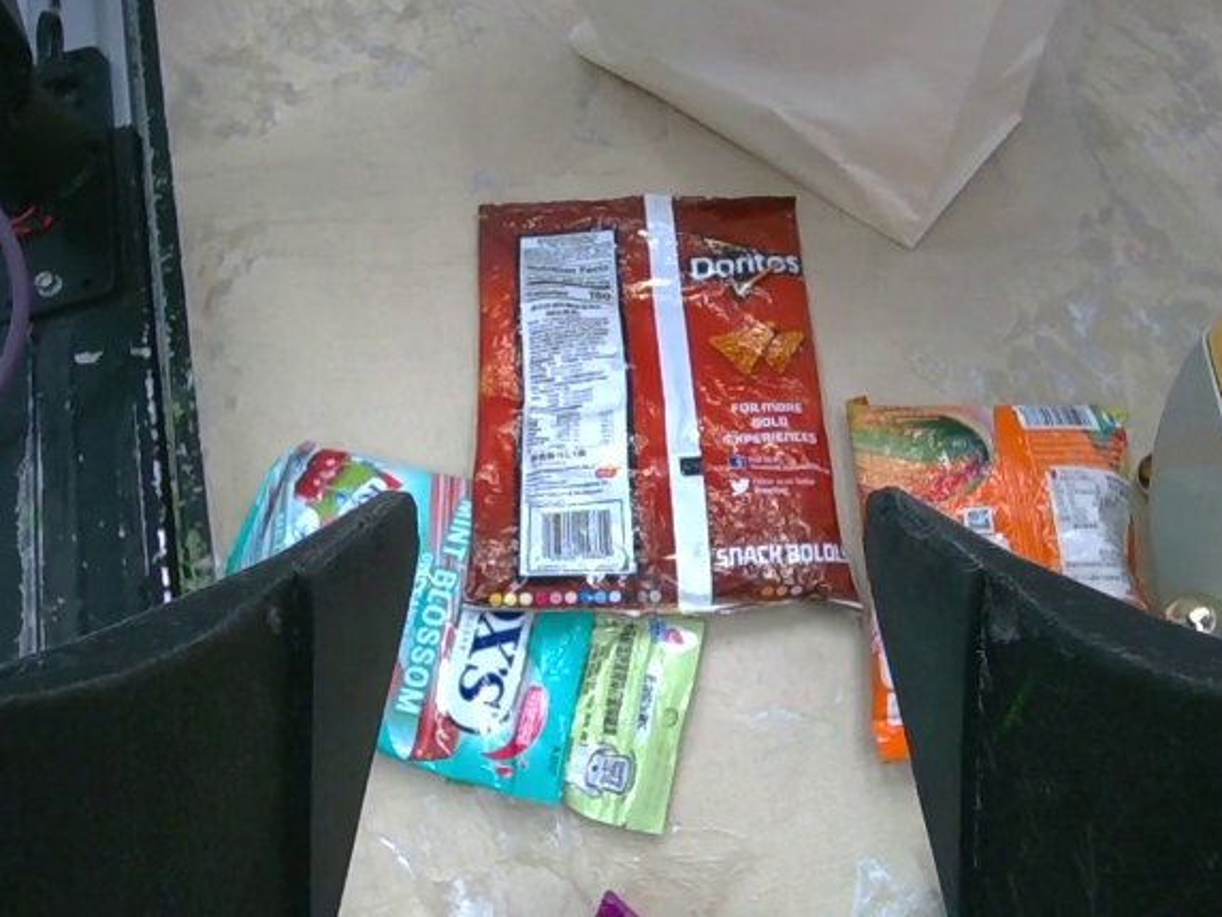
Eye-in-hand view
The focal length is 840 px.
Operator: width of the red-white packet located at [653, 395]?
(1) 60.2 centimetres (2) 17.1 centimetres (3) 112.9 centimetres (4) 32.1 centimetres
Robot: (2)
Operator: Please report the distance between the lens and the red-white packet located at [653, 395].
(1) 41.2 centimetres (2) 63.1 centimetres
Robot: (1)
